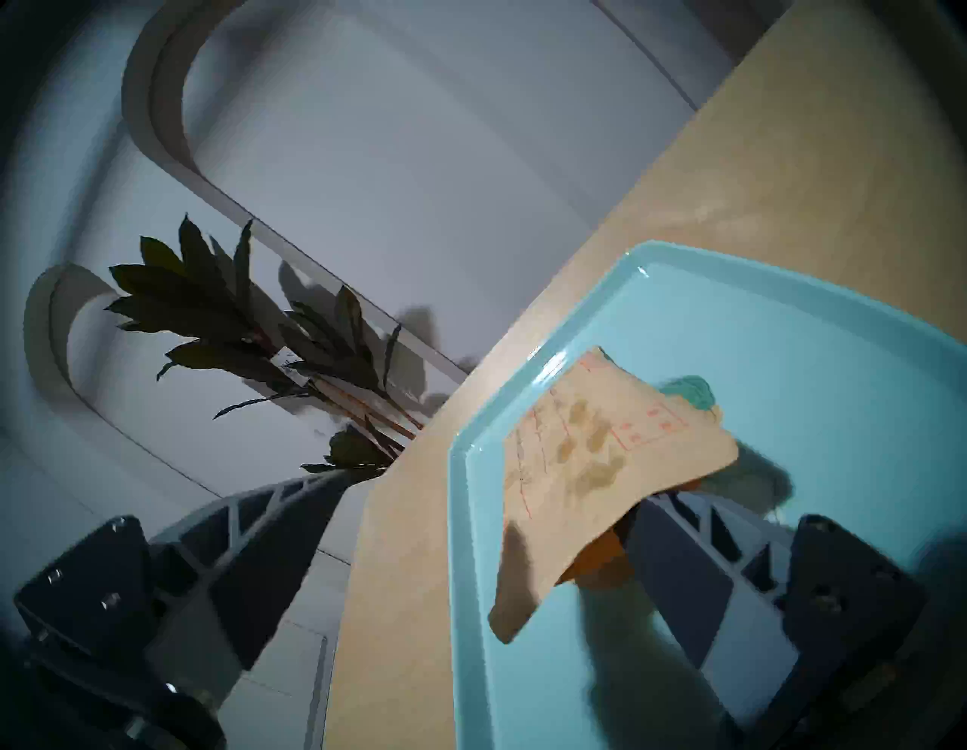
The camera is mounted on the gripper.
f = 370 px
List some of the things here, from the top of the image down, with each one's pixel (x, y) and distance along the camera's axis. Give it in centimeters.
1. green leafy plant: [205, 296], 95.8 cm
2. light blue tray: [762, 316], 15.7 cm

